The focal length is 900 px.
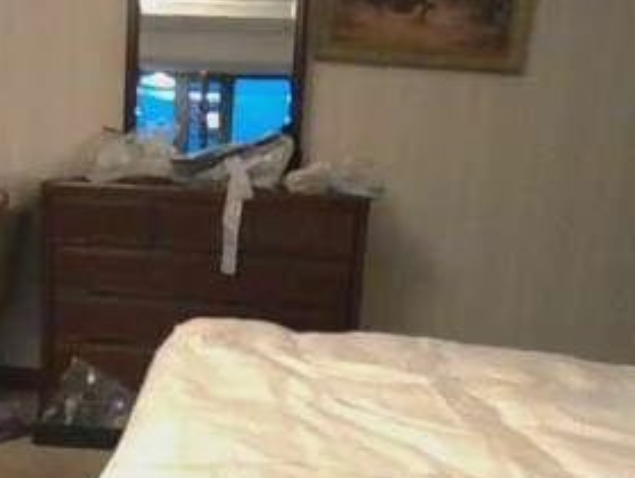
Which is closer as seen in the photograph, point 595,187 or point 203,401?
point 203,401

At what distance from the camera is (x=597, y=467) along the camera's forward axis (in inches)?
41.50

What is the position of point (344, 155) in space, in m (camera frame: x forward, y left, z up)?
(3.809, -0.098, 0.328)

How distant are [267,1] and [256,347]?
2.367 metres

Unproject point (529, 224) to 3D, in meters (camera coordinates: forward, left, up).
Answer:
(3.898, -0.850, 0.046)

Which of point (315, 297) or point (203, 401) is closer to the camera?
point (203, 401)

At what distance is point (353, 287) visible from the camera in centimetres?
331.8

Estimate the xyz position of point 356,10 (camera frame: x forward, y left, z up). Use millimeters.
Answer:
(3762, -134, 886)

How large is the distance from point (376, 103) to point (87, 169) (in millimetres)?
1210

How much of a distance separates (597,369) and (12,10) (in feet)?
9.324

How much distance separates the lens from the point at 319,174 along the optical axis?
335.3cm

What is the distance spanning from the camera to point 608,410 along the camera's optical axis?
1343 mm

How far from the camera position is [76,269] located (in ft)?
10.588

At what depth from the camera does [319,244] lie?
10.817 feet

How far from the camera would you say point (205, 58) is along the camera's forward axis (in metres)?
3.687

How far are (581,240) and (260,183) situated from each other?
1.424 m

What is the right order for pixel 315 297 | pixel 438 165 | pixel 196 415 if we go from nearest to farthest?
1. pixel 196 415
2. pixel 315 297
3. pixel 438 165

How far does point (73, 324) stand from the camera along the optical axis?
323.8cm

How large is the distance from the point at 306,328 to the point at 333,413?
2.101 meters

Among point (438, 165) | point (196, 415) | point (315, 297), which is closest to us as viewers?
point (196, 415)

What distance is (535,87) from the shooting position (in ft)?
12.675

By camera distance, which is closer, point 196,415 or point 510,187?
point 196,415

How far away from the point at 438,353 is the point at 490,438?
584 mm
